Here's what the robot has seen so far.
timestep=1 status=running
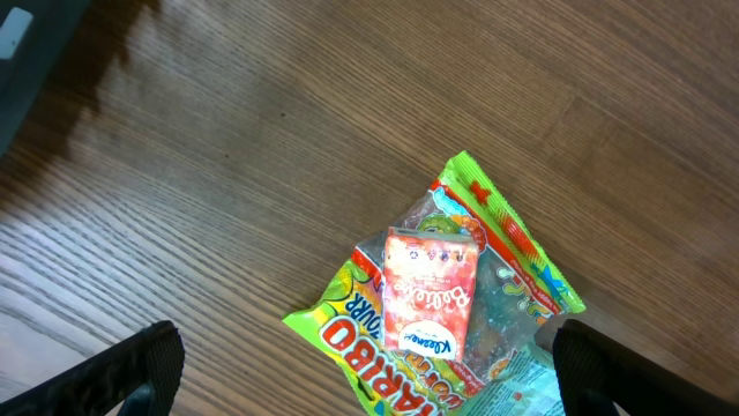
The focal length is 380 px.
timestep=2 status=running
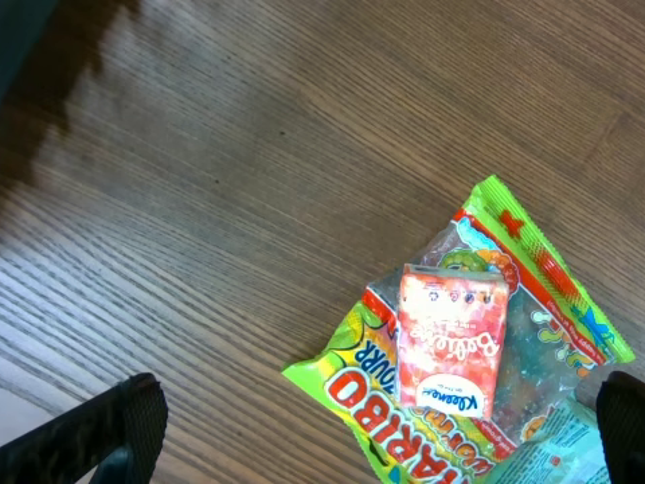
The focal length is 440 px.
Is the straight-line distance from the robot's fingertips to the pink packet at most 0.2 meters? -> yep
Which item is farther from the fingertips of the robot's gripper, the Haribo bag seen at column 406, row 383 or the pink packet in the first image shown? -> the Haribo bag
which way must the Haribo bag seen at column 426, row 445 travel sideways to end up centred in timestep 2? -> left
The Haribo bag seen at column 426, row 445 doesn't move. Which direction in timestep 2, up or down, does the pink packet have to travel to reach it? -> down
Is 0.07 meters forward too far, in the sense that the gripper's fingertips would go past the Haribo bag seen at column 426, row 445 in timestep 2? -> nope
